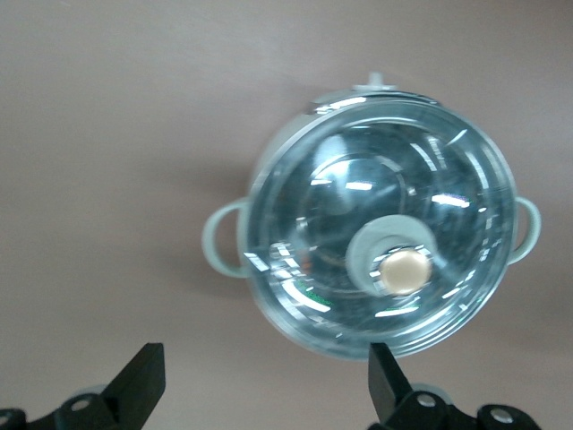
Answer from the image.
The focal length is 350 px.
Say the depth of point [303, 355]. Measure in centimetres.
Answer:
around 49.2 centimetres
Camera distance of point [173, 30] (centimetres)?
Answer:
around 36.5 centimetres
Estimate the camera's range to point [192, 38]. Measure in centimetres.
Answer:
around 36.8 centimetres
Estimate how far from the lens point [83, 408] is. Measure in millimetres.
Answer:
around 100 millimetres
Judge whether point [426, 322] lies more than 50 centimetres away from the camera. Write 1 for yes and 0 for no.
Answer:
0
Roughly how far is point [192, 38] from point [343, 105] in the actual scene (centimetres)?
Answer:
around 19.9 centimetres
